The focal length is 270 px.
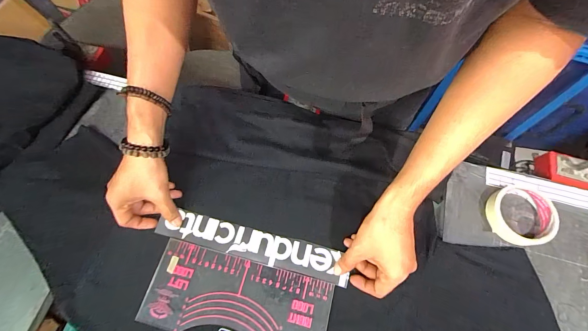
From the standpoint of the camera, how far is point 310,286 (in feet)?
1.292

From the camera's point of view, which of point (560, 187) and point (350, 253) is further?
point (560, 187)

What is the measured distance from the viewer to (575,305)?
0.386 metres

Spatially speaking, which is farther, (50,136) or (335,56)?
(50,136)

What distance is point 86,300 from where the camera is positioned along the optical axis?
38.7 centimetres

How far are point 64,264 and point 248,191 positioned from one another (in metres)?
0.297

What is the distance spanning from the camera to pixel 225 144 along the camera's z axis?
47.7 centimetres

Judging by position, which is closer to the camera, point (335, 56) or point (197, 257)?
point (335, 56)

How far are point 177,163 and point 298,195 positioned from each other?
21.9cm

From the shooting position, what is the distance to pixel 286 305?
15.10 inches

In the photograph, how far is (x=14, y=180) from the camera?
0.458 metres

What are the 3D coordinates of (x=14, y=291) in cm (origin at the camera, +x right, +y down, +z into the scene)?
(-41.6, 18.7, 40.7)

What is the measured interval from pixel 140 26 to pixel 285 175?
0.942 feet

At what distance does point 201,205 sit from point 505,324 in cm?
47.4

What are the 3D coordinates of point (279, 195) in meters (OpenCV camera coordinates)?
(-0.023, 0.050, 0.450)

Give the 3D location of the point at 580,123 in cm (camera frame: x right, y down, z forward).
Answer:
(122.2, -17.9, 116.6)

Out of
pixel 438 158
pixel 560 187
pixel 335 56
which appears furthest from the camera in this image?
pixel 560 187

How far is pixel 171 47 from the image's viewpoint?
0.370 metres

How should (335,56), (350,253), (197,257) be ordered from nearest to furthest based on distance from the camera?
(335,56) < (350,253) < (197,257)

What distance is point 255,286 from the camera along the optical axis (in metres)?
0.394

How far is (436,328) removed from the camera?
38.1 centimetres

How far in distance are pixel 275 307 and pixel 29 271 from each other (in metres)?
0.384
